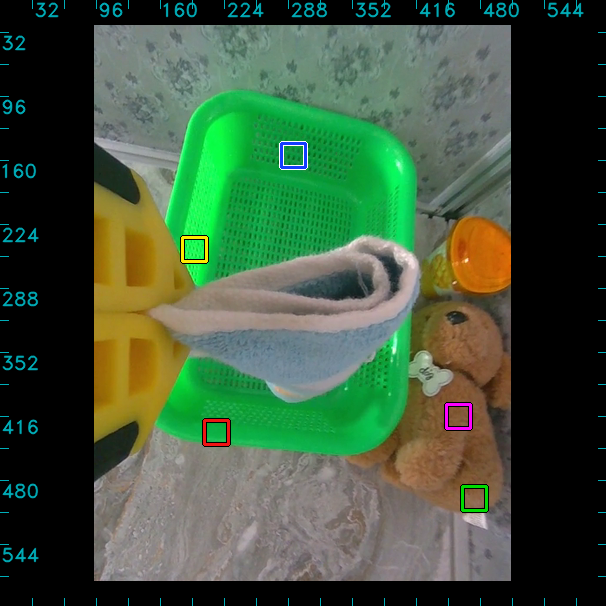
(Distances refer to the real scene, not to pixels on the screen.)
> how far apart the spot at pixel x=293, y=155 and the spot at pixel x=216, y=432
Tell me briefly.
Straight line: 34.6 centimeters.
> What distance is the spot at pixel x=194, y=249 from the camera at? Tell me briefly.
The depth is 38.8 centimeters.
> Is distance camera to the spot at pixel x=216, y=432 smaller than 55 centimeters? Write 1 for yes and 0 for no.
1
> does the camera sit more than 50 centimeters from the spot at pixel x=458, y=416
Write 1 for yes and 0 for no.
0
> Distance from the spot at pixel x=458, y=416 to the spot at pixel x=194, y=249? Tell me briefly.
Around 33.3 centimeters.
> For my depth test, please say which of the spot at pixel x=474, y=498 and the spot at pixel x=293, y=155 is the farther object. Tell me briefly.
That would be the spot at pixel x=293, y=155.
